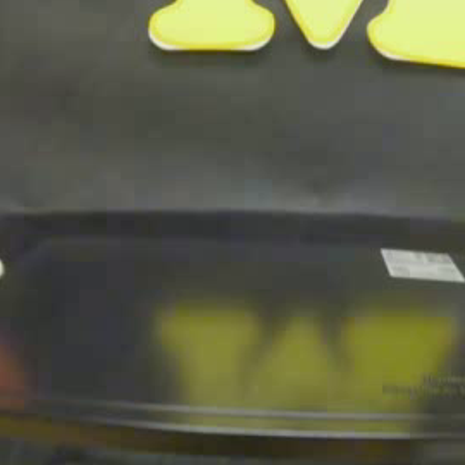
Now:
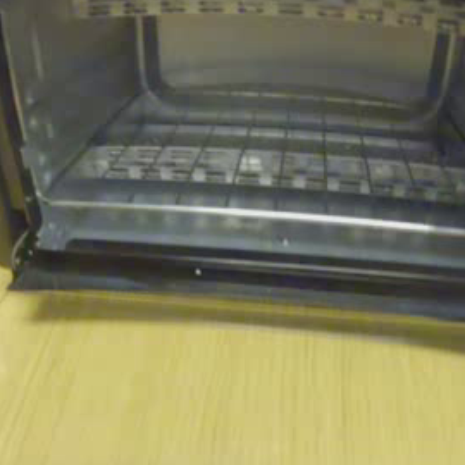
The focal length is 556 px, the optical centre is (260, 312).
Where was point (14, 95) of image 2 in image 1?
out of view
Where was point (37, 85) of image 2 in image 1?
out of view
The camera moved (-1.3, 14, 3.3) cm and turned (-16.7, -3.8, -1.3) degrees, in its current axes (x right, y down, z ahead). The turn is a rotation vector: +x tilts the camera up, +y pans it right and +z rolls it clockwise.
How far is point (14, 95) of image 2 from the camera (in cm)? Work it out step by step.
Match in image 1: out of view, so can't triangulate
Depth ~ 22.2 cm
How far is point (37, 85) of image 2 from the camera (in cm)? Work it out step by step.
Match in image 1: out of view, so can't triangulate
Depth ~ 23.8 cm
